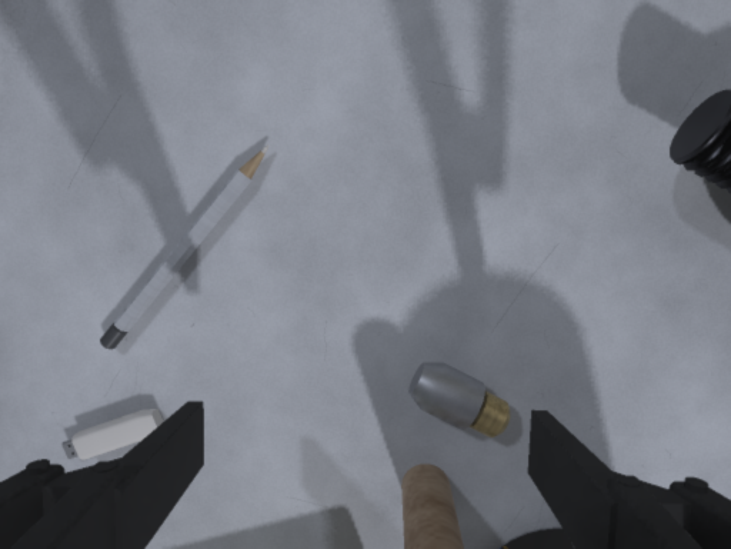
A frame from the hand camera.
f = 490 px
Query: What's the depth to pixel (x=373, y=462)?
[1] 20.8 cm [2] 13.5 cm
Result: [1] 20.8 cm
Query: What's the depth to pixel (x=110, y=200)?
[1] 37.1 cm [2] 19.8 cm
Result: [2] 19.8 cm
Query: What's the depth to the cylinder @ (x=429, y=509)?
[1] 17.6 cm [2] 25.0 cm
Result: [1] 17.6 cm
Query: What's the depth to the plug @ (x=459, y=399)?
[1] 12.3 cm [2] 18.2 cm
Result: [2] 18.2 cm
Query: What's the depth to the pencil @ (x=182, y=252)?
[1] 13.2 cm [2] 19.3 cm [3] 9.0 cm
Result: [2] 19.3 cm
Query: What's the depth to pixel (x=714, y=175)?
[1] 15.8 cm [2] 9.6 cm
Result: [1] 15.8 cm
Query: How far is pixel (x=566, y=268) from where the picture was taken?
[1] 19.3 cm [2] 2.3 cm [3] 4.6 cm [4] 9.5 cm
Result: [1] 19.3 cm
